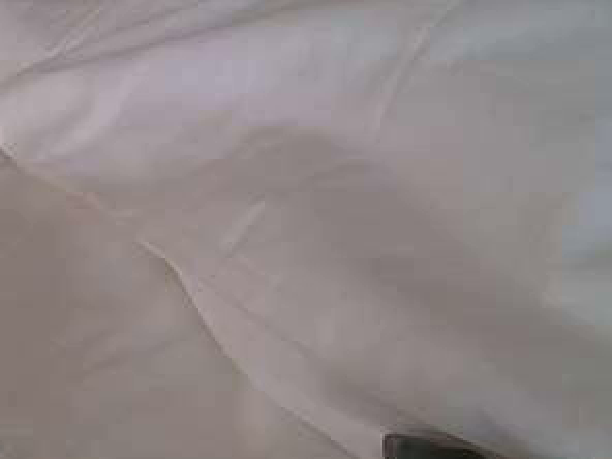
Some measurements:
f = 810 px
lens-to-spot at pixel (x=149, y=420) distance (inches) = 10.7
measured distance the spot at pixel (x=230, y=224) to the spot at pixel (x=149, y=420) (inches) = 2.9
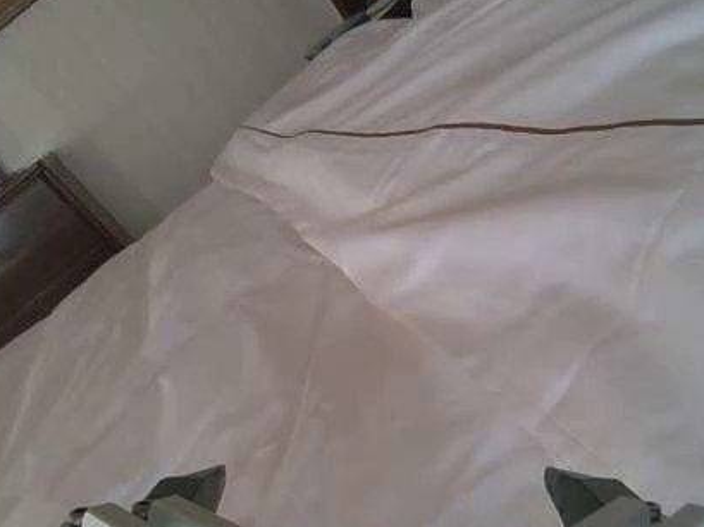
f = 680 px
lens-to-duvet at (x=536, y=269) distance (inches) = 15.5
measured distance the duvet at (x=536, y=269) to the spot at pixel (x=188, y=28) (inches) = 127.7
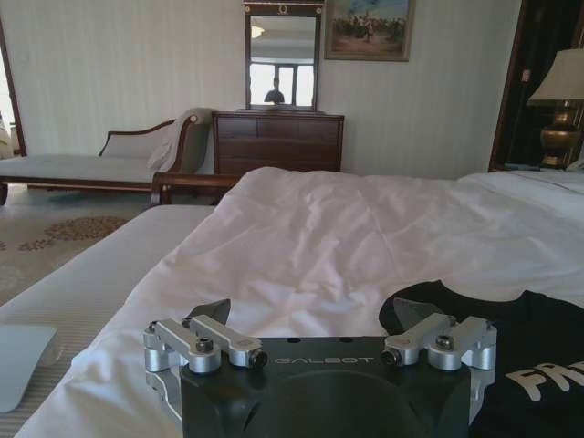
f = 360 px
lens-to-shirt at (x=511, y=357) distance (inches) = 18.5
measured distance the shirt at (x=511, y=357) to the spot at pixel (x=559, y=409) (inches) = 3.8
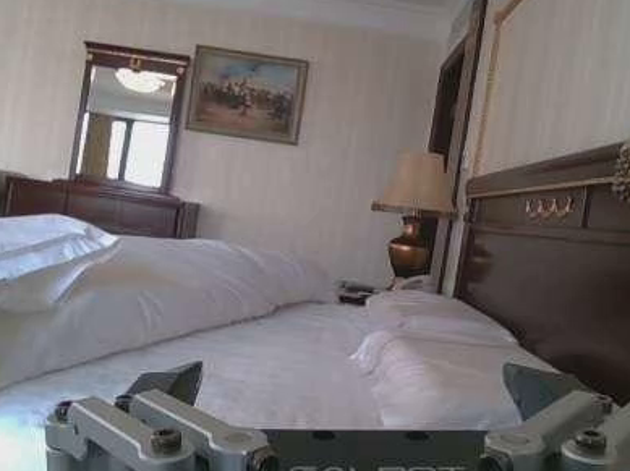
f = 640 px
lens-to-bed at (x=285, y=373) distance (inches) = 54.9
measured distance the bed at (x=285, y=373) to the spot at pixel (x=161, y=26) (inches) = 143.4
